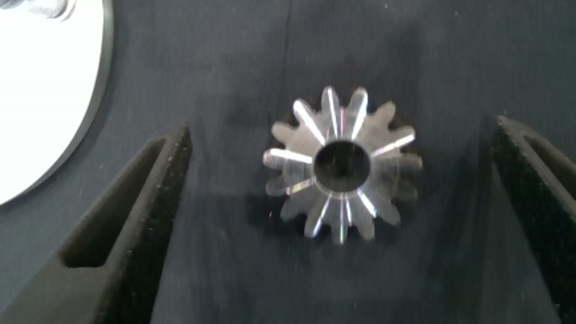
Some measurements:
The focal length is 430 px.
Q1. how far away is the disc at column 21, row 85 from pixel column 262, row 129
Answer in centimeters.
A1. 7.6

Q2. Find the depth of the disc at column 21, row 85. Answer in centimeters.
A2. 13.7

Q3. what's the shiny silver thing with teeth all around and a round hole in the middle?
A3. it's a metal gear.

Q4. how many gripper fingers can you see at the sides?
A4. there are two gripper fingers.

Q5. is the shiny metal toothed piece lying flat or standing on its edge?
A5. lying flat

